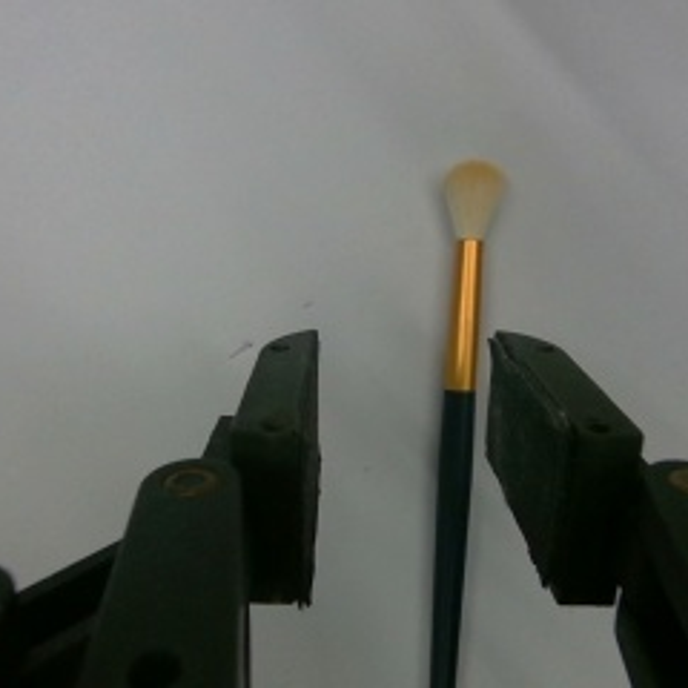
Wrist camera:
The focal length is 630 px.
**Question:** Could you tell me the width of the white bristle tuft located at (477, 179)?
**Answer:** 1.1cm

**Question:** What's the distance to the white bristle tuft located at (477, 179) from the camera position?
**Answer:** 14.5cm

